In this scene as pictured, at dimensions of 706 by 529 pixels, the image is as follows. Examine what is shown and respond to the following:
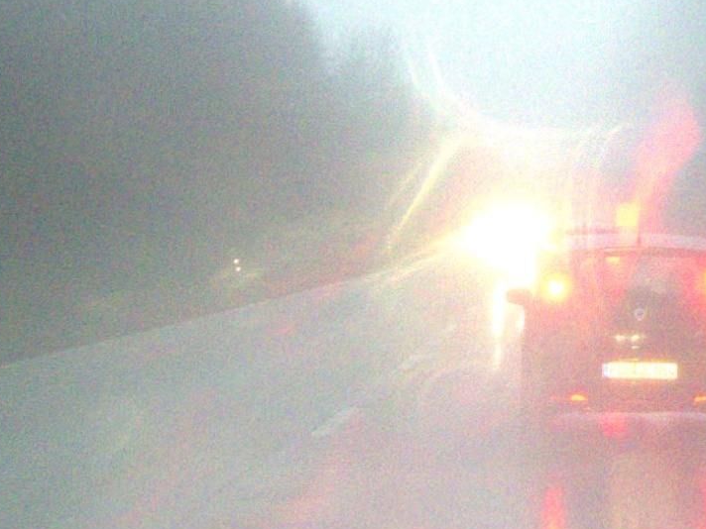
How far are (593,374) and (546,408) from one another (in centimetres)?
42

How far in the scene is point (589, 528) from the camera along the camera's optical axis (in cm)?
2290

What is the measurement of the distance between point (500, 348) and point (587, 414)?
74 cm

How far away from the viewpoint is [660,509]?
22.8 metres

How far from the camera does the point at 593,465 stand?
22.8 m

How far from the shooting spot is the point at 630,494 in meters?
22.7

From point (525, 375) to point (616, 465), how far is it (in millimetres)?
861

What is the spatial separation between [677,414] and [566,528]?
107 centimetres

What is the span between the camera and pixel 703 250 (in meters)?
22.9

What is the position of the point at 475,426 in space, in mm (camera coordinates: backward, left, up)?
(-22900, -826, -1086)

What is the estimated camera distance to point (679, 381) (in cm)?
2279

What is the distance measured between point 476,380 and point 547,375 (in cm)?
52

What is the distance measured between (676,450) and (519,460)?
1.06 metres

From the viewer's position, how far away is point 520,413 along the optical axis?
75.0 feet

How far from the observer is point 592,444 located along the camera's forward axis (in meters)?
22.8

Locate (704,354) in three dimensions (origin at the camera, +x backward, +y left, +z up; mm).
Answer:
(-22785, -2367, -598)

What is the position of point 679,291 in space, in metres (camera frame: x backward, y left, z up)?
(-22.85, -2.20, -0.19)

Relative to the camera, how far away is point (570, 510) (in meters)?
22.7
